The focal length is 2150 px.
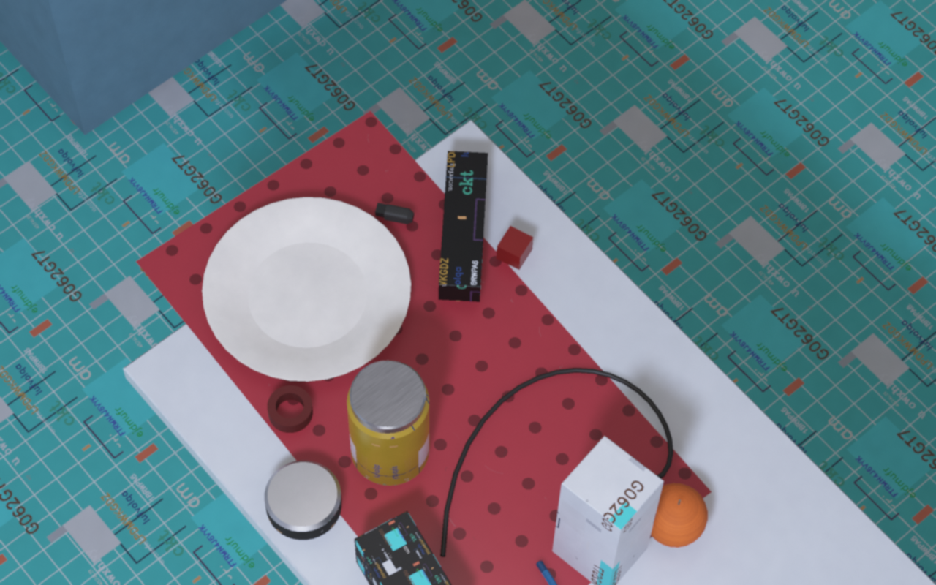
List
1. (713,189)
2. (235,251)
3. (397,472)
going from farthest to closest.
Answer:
(713,189) > (235,251) > (397,472)

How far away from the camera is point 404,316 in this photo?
2.50 m

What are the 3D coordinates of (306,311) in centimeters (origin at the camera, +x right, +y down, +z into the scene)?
(-19.0, 2.2, 251.8)

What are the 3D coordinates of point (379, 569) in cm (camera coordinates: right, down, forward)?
(-9.4, 29.6, 229.8)

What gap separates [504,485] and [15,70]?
5.390ft

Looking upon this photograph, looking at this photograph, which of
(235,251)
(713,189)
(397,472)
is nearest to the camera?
(397,472)

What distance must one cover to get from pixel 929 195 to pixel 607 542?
1.57 m

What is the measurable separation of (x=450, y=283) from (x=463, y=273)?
2.1 cm

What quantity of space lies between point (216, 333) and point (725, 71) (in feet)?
4.97

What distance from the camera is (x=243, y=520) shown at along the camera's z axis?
3330mm

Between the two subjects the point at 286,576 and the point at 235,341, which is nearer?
the point at 235,341

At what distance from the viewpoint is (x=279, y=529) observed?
7.794 feet

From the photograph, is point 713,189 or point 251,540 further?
point 713,189

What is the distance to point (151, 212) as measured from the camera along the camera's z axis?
358.4cm

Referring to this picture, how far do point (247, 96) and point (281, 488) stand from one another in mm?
1436

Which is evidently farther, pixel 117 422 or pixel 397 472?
pixel 117 422

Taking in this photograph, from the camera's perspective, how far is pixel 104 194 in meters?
3.60

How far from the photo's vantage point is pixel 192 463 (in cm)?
337.4

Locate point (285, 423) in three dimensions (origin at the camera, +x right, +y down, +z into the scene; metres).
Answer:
(-0.207, 0.149, 2.434)

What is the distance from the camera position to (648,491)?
2.21m

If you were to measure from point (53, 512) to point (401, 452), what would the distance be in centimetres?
115.7

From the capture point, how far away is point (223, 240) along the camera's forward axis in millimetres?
2540

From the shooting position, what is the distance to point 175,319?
137.45 inches
